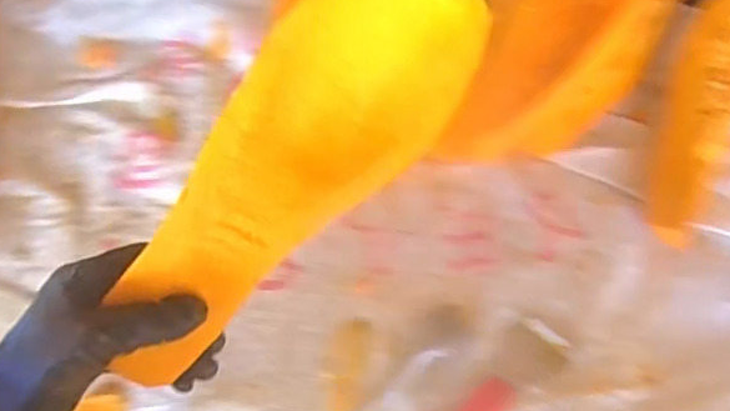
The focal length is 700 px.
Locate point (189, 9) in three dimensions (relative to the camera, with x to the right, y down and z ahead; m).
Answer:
(-0.198, -0.221, 0.820)

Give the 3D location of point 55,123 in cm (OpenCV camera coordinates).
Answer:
(-30.5, -8.0, 71.3)

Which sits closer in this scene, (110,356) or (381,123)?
(110,356)

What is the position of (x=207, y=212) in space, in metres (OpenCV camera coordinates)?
(-0.095, 0.005, 0.429)

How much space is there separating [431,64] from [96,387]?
0.372 m

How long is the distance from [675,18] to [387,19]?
1.464ft

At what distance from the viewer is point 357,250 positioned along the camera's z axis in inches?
25.42

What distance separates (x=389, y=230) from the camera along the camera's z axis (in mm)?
651

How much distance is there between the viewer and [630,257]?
645mm

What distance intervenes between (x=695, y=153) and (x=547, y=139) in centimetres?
15.4

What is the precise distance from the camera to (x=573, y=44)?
0.701 m

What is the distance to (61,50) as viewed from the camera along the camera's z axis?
772 millimetres

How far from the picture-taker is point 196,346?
1.395 feet

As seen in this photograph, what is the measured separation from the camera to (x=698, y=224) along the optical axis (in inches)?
26.24

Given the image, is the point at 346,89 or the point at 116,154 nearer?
the point at 346,89

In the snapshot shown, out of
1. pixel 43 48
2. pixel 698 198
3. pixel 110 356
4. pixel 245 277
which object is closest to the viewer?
pixel 110 356

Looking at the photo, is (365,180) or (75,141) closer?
(365,180)

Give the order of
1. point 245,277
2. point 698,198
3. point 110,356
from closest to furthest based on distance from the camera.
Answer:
point 110,356
point 245,277
point 698,198

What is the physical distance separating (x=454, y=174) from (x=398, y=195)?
0.057 metres

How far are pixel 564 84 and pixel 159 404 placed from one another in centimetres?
47.7

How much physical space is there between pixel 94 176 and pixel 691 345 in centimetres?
59.0

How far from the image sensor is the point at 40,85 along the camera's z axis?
739mm

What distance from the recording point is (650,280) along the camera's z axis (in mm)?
640
